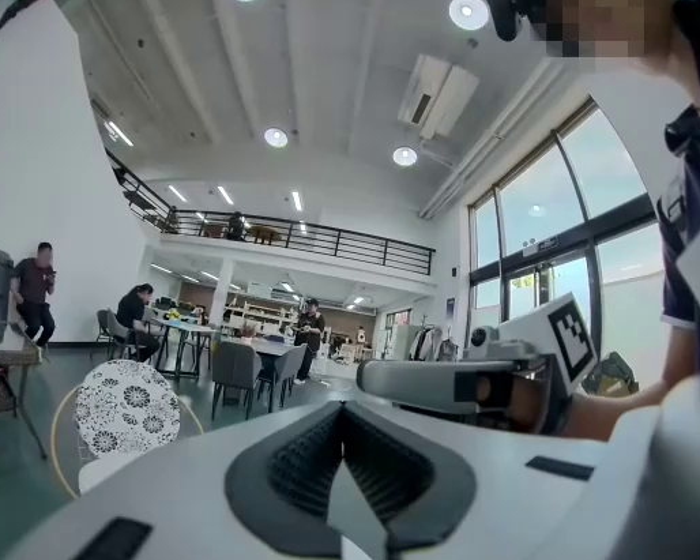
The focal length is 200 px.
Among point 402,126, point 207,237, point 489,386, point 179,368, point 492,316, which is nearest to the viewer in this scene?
point 489,386

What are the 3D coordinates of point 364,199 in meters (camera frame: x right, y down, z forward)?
(0.387, -2.123, 5.308)

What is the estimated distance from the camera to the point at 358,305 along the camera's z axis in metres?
5.883

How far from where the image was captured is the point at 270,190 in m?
5.046

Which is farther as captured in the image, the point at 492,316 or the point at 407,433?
the point at 492,316

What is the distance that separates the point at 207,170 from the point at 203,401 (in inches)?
222.94

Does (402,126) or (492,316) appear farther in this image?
(402,126)

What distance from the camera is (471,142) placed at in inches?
144.37

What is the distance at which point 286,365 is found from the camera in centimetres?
199.5

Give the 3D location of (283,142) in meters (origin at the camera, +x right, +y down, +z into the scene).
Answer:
(-1.382, -3.040, 3.975)

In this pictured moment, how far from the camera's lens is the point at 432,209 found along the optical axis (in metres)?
5.168

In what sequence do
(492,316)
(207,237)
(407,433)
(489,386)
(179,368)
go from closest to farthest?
(407,433) < (489,386) < (179,368) < (492,316) < (207,237)

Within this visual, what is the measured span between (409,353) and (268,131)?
572.0 cm

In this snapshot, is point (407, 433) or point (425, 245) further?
point (425, 245)

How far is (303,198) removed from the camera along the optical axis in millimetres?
5178

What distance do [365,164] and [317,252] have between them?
9.062ft

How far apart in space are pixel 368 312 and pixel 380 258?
170.4 centimetres

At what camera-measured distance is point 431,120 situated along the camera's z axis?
3.322 metres

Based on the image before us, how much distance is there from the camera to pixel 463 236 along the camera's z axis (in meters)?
4.312

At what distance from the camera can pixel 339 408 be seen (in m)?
0.092

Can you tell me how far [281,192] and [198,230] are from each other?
250.5 centimetres

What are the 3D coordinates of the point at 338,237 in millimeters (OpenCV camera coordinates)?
(-278, -1043, 5028)

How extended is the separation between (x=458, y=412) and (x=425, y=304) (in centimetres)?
538.6
